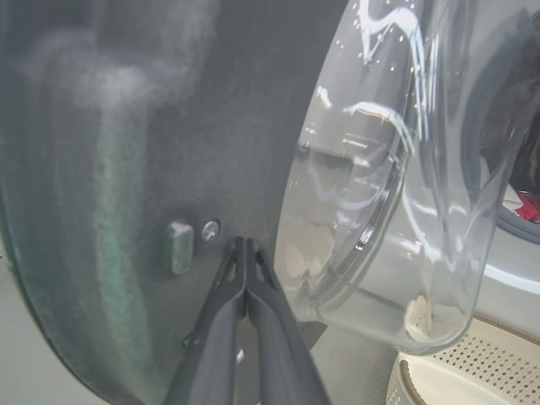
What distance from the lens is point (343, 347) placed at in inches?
22.05

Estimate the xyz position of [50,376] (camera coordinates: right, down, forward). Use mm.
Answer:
(-404, 322, 442)

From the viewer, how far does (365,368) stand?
1.731 feet

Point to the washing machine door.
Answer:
(106, 168)

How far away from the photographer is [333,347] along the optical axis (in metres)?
0.557

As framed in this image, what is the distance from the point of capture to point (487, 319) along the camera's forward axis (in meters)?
0.473

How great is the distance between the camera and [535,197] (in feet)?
1.412

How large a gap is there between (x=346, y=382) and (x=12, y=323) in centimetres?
70.0

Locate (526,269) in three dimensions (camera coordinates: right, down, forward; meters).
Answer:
(0.381, 0.099, 0.426)

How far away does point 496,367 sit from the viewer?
1.615 feet

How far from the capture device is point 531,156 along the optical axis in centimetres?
42.2

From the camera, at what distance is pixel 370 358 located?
0.545m
